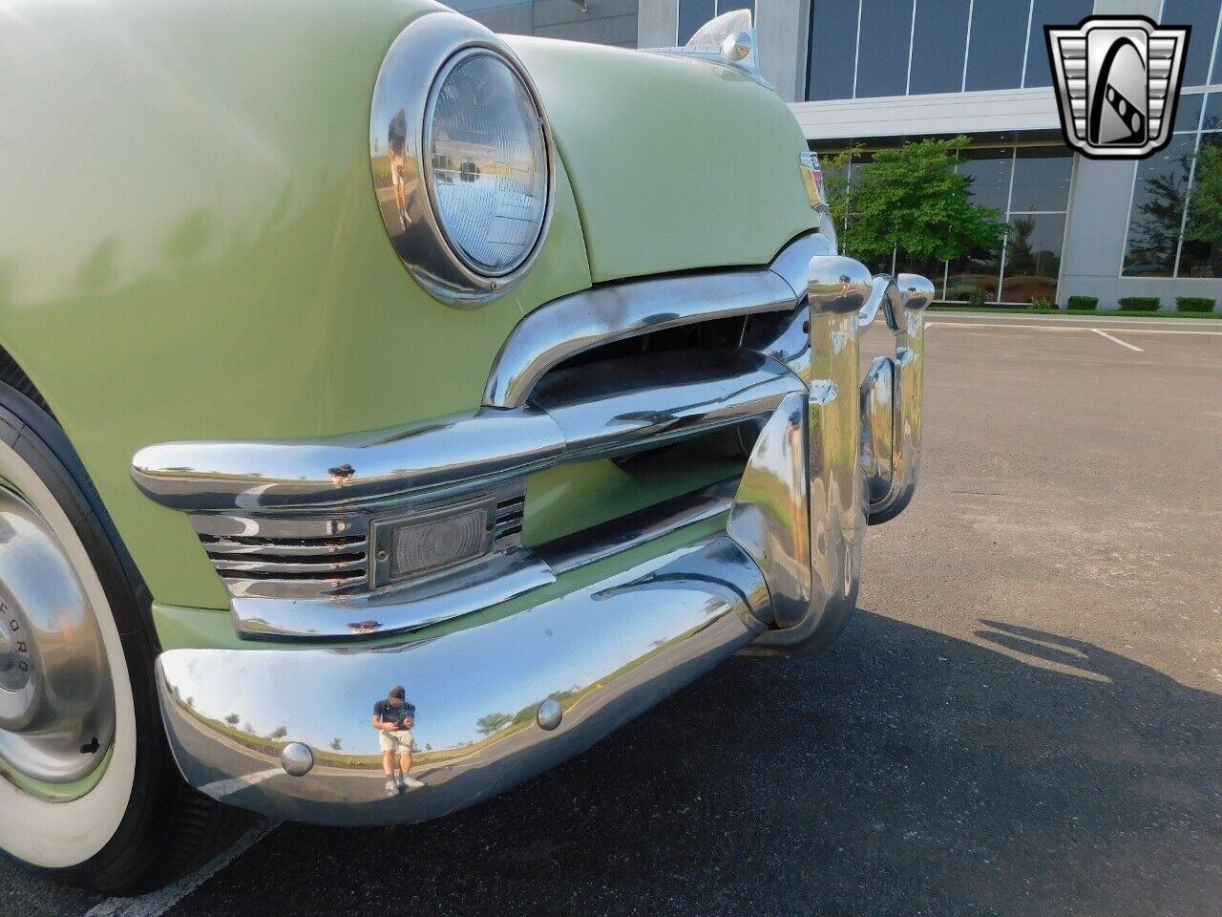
Query: In this image, which is closer: the point at (x=136, y=248) or the point at (x=724, y=569)?
Result: The point at (x=136, y=248)
Query: Is the chrome headlight bezel at pixel (x=415, y=166) less than 430 mm away from where the picture was taken? (yes/no)
Result: No
Query: So how far away from us is the point at (x=431, y=571) in this picture, in millimeters? A rough figure will do.
Result: 990 mm
Query: Looking at this photo, what's the depth of the point at (x=190, y=627), in millimeters? A rough figure will do.
Result: 959 mm
